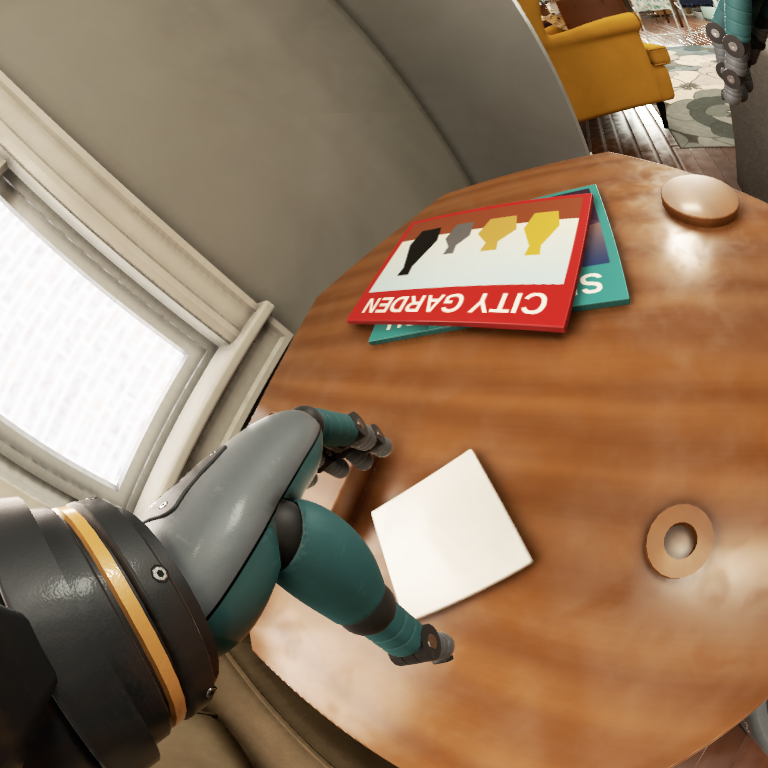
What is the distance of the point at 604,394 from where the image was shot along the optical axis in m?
0.218

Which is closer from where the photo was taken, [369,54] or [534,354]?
[534,354]

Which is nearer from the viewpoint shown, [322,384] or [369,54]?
[322,384]

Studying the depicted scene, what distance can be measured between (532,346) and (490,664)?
24.9cm

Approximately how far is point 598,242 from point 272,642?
0.508 m

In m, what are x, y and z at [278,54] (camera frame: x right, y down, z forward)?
(-0.281, -0.878, 0.594)

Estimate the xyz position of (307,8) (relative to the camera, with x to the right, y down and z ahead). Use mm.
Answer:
(-243, -1194, 611)

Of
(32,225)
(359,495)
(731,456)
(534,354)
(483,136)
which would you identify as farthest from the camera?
(483,136)

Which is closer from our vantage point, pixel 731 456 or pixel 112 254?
pixel 731 456

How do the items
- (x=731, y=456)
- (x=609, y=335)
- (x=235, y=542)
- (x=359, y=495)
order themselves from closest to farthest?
(x=235, y=542) → (x=731, y=456) → (x=609, y=335) → (x=359, y=495)

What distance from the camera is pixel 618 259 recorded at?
0.256 m

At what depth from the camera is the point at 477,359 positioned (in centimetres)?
31.0

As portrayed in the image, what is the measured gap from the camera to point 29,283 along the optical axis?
3.178 ft

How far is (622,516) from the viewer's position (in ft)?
0.552

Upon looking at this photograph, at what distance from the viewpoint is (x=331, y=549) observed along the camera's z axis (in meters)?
0.090

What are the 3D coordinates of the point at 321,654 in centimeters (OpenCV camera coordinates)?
(-5.3, 22.9, 22.7)

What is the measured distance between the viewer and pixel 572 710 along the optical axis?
0.376ft

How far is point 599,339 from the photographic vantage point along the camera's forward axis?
0.242 m

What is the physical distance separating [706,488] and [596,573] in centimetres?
8.8

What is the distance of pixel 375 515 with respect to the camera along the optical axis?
0.894ft

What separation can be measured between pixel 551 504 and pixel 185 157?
2.598 feet

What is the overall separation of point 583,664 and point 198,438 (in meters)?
0.636

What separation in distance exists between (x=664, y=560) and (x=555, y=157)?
4.513 feet
